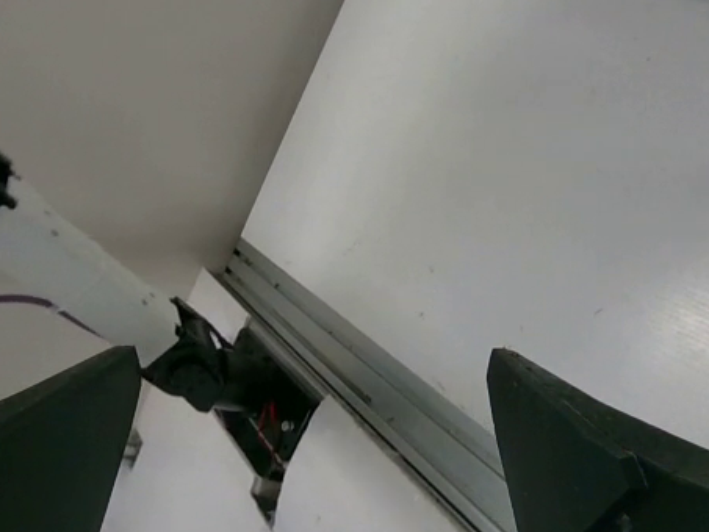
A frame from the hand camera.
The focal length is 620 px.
The depth of the spot at (680, 25) is 0.415 metres.
Looking at the spot at (399, 27) and the spot at (133, 180), the one further back is the spot at (133, 180).
The distance between the camera and the spot at (110, 116) comes out to 0.785 metres.
Of the spot at (506, 504) and the spot at (176, 115), the more remote from the camera is the spot at (176, 115).
